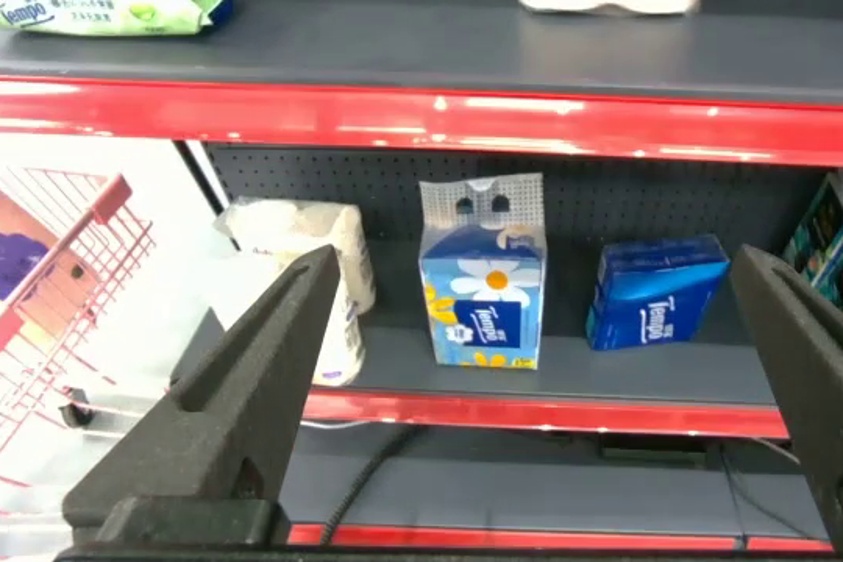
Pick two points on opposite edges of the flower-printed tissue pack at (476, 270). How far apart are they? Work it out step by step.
Physical size ~ 13.5 cm
Endpoints: (420, 270), (545, 270)
Size in the image = 545 - 420 = 125 px
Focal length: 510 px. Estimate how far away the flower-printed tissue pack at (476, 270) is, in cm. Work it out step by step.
Depth = focal length * physical size / size in the image = 510 * 13.5 / 125 = 55.1 cm
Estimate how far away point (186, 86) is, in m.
0.364
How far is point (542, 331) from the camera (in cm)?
72.6
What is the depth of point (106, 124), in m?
0.376
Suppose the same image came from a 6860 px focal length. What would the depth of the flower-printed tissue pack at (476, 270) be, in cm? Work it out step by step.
Depth = focal length * physical size / size in the image = 6860 * 13.5 / 125 = 740.9 cm
